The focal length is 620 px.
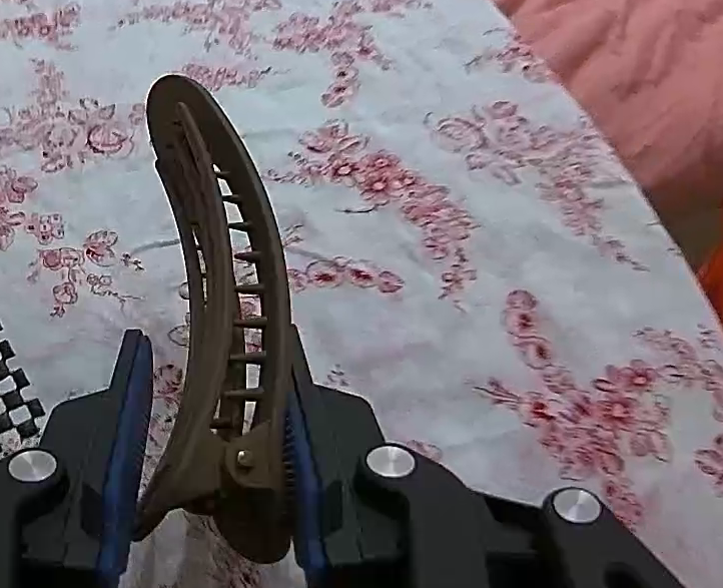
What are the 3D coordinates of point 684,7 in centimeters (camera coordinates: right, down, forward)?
(45.7, -34.8, 68.5)

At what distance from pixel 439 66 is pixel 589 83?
1.460ft

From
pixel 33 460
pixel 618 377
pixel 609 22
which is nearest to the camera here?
pixel 33 460

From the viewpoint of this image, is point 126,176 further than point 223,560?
Yes

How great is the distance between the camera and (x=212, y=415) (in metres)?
0.10

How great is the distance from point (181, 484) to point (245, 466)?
0.46 inches

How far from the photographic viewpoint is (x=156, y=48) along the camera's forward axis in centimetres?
22.3

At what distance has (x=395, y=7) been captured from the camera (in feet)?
0.79

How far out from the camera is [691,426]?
14.8cm

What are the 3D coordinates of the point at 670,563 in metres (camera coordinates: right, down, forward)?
(0.079, 0.068, 0.129)

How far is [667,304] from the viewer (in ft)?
0.55

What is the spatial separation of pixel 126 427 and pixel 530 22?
2.302 ft

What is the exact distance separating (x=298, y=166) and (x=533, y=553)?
0.14 m

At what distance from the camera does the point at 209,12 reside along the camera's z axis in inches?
9.31

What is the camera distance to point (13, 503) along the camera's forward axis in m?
0.06

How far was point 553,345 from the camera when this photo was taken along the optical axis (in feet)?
0.53

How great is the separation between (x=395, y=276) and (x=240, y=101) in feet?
0.29

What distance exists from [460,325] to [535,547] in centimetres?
9.1

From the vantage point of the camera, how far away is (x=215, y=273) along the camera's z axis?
0.11m

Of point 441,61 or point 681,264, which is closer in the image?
point 681,264

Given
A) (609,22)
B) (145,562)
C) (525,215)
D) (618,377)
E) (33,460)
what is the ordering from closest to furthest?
1. (33,460)
2. (145,562)
3. (618,377)
4. (525,215)
5. (609,22)

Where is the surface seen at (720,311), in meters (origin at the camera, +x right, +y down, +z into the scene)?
(0.127, 0.011, 0.191)

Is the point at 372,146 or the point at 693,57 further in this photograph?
the point at 693,57
